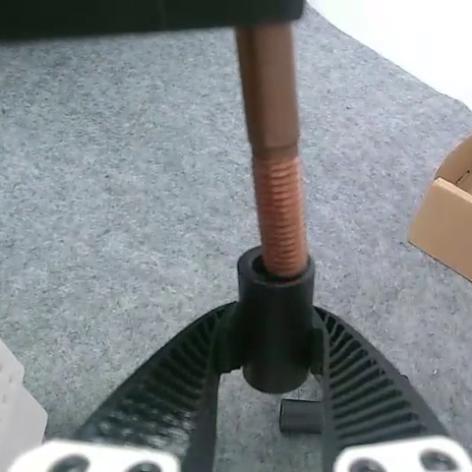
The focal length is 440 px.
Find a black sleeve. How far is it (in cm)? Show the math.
Location: (274, 295)
Endpoints: (234, 317), (311, 323)
Apparent span = √((311 − 234)² + (323 − 317)²) = 77 px
Physical span ≈ 2.1 cm
Depth = focal length × physical span / apparent span = 440 × 2.1 / 77 = 12.0 cm
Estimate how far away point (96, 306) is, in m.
0.294
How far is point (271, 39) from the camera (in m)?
0.082
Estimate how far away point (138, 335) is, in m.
0.284
